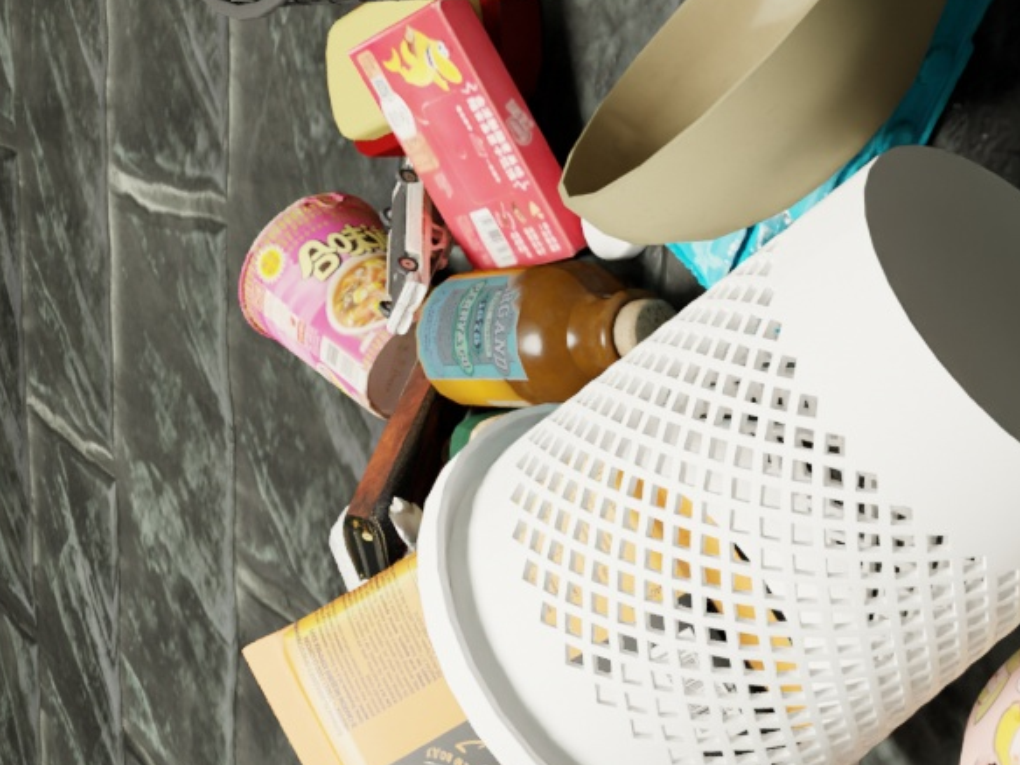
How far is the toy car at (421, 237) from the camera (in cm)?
83.6
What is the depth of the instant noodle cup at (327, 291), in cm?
88.7
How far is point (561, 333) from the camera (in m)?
0.713
